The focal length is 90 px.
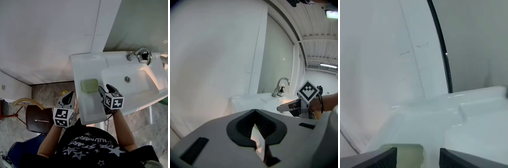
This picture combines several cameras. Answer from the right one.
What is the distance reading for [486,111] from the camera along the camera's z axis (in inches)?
9.54

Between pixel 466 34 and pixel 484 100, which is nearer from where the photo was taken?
pixel 484 100

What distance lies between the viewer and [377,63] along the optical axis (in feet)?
1.203

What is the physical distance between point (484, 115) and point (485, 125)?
0.032 metres

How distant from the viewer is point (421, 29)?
30.9 centimetres

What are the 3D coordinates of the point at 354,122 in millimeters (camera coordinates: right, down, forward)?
(-539, 267, 506)

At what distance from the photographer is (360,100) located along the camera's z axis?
434 millimetres

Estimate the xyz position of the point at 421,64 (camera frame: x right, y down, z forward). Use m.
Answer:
(-0.008, -0.072, 0.335)

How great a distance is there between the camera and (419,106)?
34.2cm

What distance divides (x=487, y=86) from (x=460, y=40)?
0.927 ft

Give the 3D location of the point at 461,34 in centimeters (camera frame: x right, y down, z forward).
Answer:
(18.5, -25.2, 41.6)

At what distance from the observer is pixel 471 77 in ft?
1.460

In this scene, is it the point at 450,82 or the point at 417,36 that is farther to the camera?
the point at 450,82

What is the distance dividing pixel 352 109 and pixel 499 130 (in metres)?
0.773

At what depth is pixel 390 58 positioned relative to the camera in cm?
35.2

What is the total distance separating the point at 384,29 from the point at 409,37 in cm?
11.8

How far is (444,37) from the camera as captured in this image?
0.432 m

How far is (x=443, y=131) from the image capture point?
220 mm

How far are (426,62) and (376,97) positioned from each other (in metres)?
0.298

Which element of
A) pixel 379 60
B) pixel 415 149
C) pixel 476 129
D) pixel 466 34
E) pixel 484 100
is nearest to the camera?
pixel 415 149

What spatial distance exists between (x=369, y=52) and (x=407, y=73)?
0.699ft

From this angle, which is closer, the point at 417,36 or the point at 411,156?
the point at 411,156

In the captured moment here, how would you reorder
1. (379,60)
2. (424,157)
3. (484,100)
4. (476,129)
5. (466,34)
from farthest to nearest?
(466,34)
(379,60)
(484,100)
(476,129)
(424,157)
